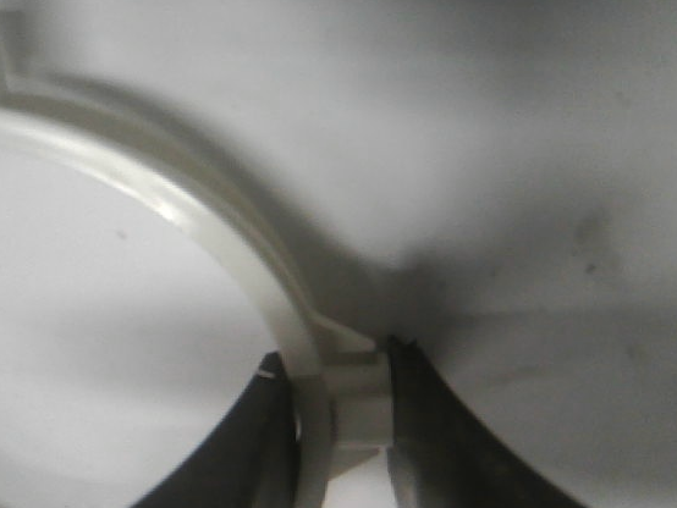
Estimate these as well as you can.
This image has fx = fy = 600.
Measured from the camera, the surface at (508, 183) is 4.3 inches away.
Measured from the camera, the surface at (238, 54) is 4.2 inches away.
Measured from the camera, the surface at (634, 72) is 3.9 inches away.
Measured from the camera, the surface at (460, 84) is 4.1 inches away.
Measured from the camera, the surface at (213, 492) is 2.8 inches away.
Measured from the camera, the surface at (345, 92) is 4.2 inches away.
